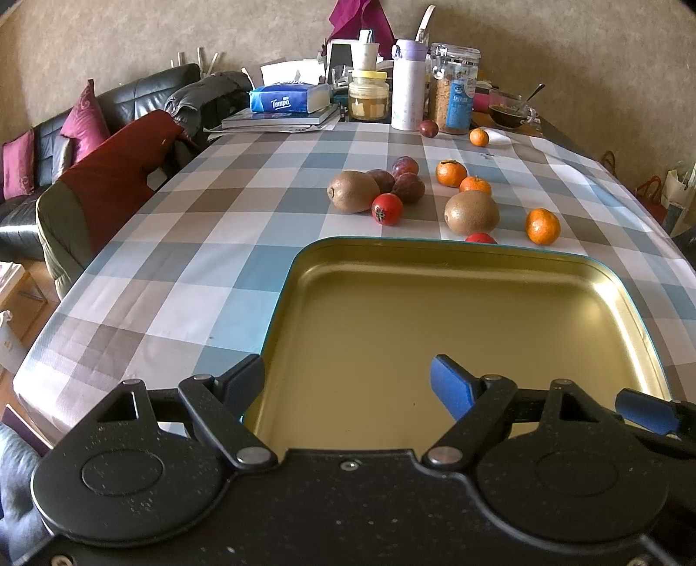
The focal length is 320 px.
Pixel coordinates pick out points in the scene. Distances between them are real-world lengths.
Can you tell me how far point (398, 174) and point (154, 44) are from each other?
2091 mm

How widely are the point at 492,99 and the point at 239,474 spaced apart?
0.778m

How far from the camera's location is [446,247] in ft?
0.899

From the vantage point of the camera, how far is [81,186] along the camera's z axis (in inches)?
14.00

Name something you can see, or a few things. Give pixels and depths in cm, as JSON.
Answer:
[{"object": "white bottle", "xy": [408, 85], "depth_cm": 53.9}, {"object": "tissue box", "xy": [289, 98], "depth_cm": 62.1}, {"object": "empty gold tray", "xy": [434, 254], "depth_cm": 28.2}, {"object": "mandarin", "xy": [478, 137], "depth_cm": 54.1}]

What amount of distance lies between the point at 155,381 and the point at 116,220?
1.167 feet

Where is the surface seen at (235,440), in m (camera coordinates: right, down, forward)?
(-0.026, 0.035, 0.063)

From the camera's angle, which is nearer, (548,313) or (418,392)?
(418,392)

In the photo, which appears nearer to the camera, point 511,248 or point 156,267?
point 511,248

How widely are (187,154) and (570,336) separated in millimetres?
735

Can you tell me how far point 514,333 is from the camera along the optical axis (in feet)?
0.783

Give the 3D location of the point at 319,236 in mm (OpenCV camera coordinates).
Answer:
(-33, -49, 336)

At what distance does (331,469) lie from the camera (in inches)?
2.23

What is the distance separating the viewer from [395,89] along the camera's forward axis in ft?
1.831

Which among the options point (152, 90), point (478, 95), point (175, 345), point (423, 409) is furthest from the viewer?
point (152, 90)

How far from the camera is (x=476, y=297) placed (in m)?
0.267

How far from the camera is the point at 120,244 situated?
339mm

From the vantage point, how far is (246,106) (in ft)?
3.292
